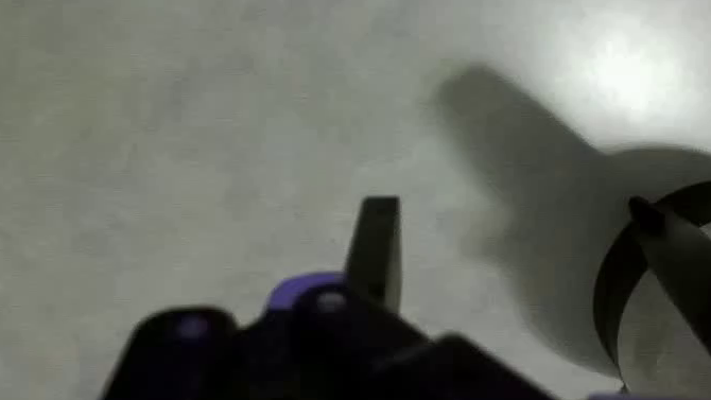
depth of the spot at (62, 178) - 46.9cm
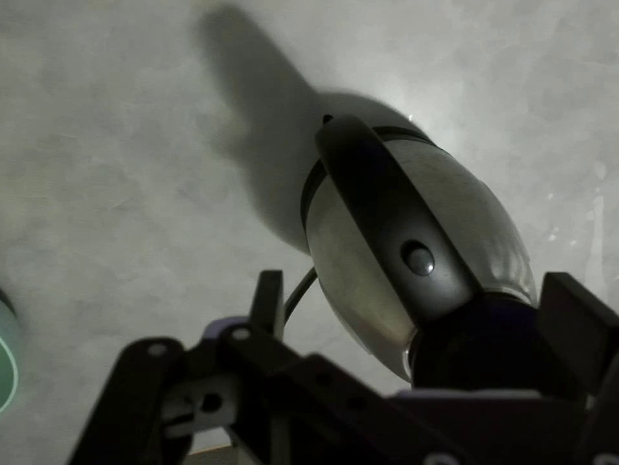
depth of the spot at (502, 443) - 8.3cm
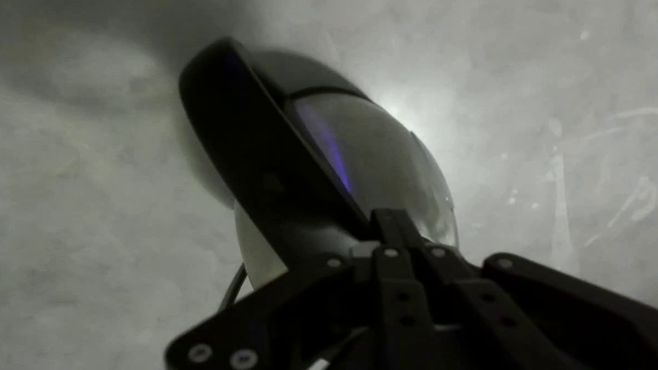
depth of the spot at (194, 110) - 17.7cm
